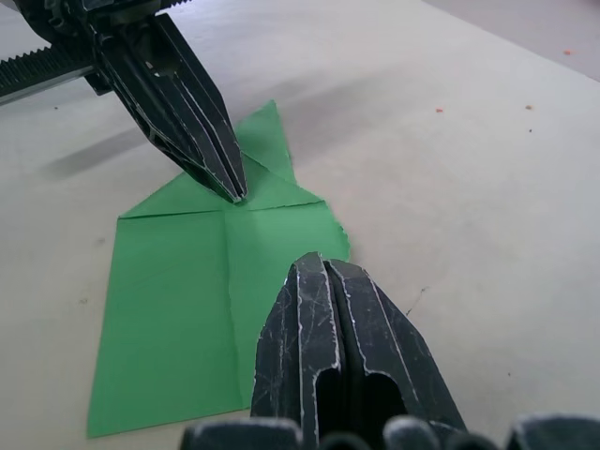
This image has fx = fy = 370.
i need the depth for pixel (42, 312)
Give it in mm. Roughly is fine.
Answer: Roughly 117 mm.
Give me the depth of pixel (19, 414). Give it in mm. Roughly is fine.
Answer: It's 99 mm away.
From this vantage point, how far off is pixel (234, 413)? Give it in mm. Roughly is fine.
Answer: Approximately 102 mm.
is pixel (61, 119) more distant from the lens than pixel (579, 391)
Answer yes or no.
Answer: yes
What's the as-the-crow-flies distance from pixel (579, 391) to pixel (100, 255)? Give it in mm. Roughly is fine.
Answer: Around 158 mm.
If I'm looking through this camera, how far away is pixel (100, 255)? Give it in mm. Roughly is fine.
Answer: Its depth is about 131 mm.
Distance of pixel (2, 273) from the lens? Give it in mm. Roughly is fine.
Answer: Looks like 125 mm.
